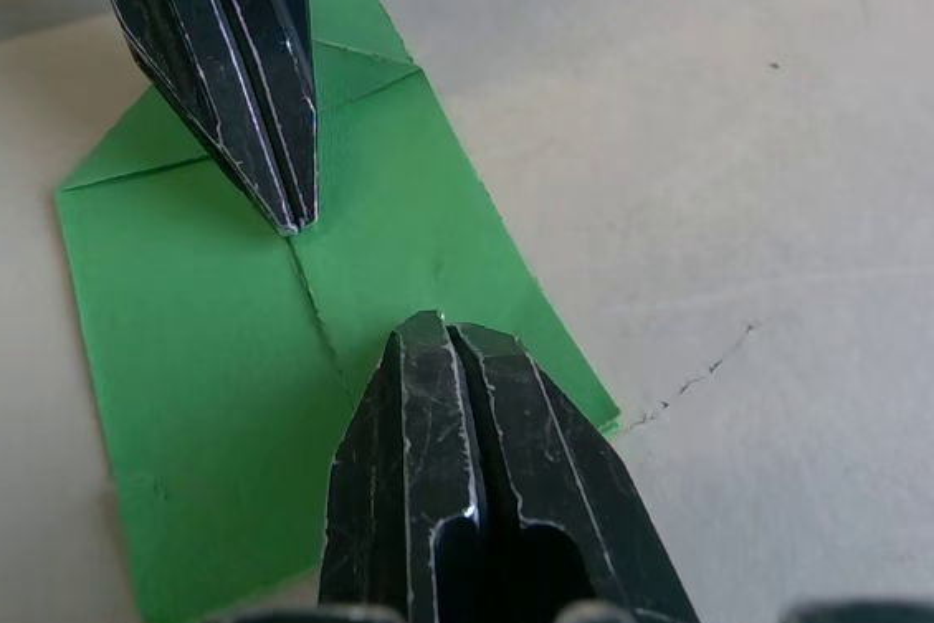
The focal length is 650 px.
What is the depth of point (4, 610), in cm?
8.7
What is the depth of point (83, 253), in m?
0.11
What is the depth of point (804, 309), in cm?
11.0
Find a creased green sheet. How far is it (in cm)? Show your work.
Location: (233, 337)
Endpoints: (92, 371), (465, 157)
Size in the image = √((465 - 92)² + (371 - 157)²) = 430 px
Actual size ≈ 7.5 cm
Distance = focal length · actual size / size in the image = 650 · 7.5 / 430 = 11.3 cm
